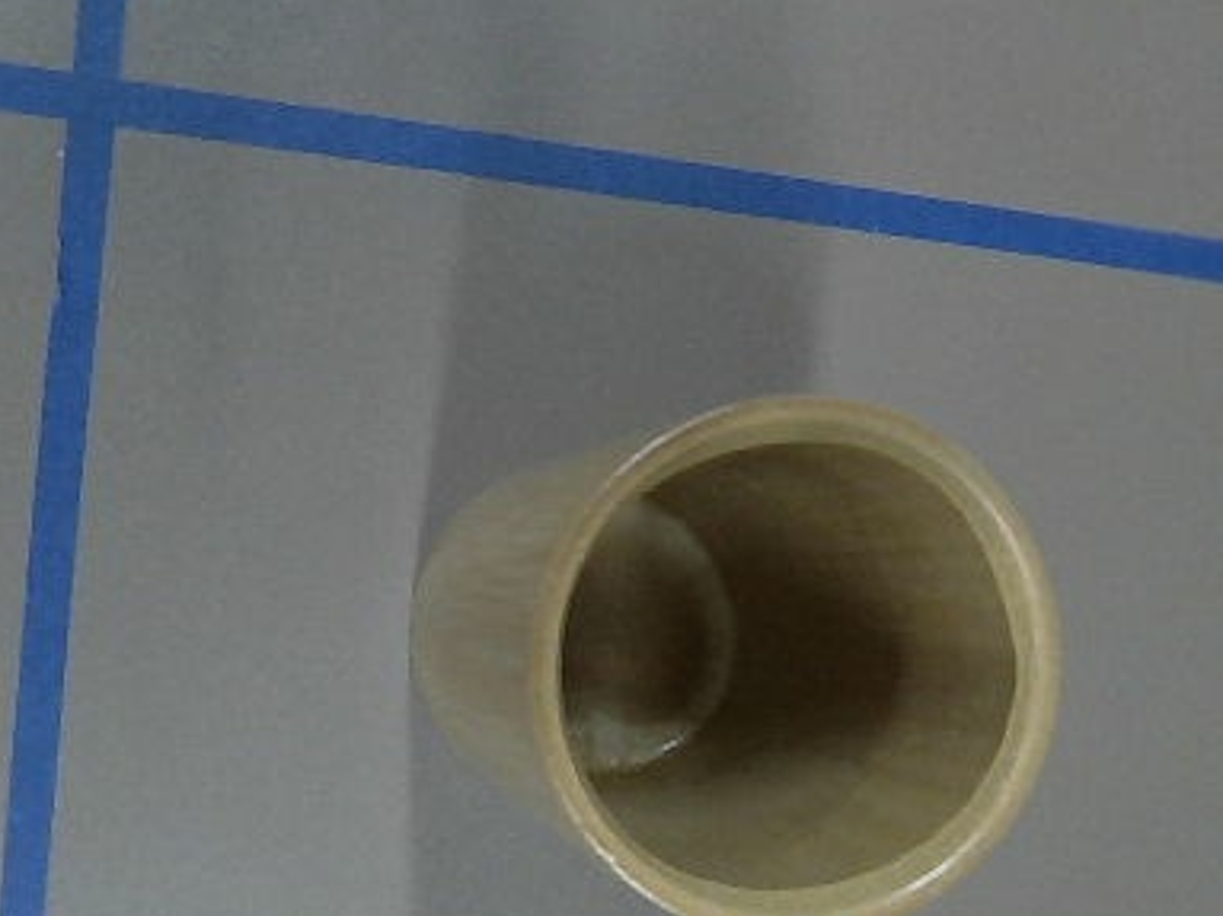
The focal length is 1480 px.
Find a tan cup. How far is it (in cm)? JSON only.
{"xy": [780, 671], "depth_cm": 31.5}
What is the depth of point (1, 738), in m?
0.326
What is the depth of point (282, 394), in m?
0.330
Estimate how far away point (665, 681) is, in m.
0.341
